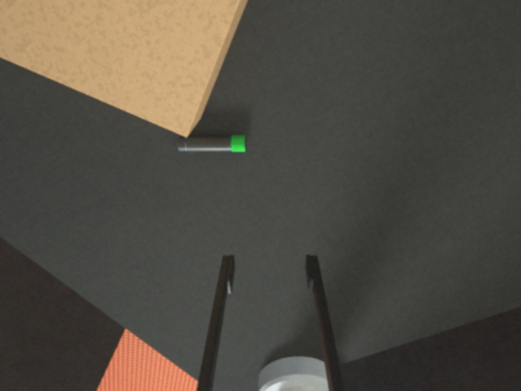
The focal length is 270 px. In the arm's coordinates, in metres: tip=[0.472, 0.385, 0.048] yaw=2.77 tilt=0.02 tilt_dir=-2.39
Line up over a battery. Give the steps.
Battery: at (211, 144)
Going straight down, the gripper lands at: (269, 180)
Offset right in the picture ≈ -0.038 m
Offset up in the picture ≈ 0.034 m
Picture right, in the arm's axes = (cos(yaw), sin(yaw)) = (cos(2.77), sin(2.77)) = (-0.932, 0.363)
Picture up, in the arm's axes = (-sin(yaw), cos(yaw)) = (-0.363, -0.932)
Move = offset right × picture right + offset up × picture up = -0.038 × (-0.932, 0.363) + 0.034 × (-0.363, -0.932) = (0.023, -0.045) m
Target = tip + move = (0.472, 0.385) + (0.023, -0.045) = (0.495, 0.340) m
Length of the move = √(0.023² + (-0.045)²) = 0.051 m
Lined up to begin with (within 0.02 m)? 0.051 ≥ 0.02, so no
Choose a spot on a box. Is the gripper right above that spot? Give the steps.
Box: at (112, 9)
Going straight down, the gripper lands at: (269, 180)
Offset right in the picture ≈ -0.068 m
Offset up in the picture ≈ 0.110 m
Picture right, in the arm's axes = (cos(yaw), sin(yaw)) = (cos(2.77), sin(2.77)) = (-0.932, 0.363)
Picture up, in the arm's axes = (-sin(yaw), cos(yaw)) = (-0.363, -0.932)
Move = offset right × picture right + offset up × picture up = -0.068 × (-0.932, 0.363) + 0.110 × (-0.363, -0.932) = (0.023, -0.127) m
Target = tip + move = (0.472, 0.385) + (0.023, -0.127) = (0.495, 0.258) m
Length of the move = √(0.023² + (-0.127)²) = 0.129 m
Lined up (within 0.02 m)? 0.129 ≥ 0.02, so no
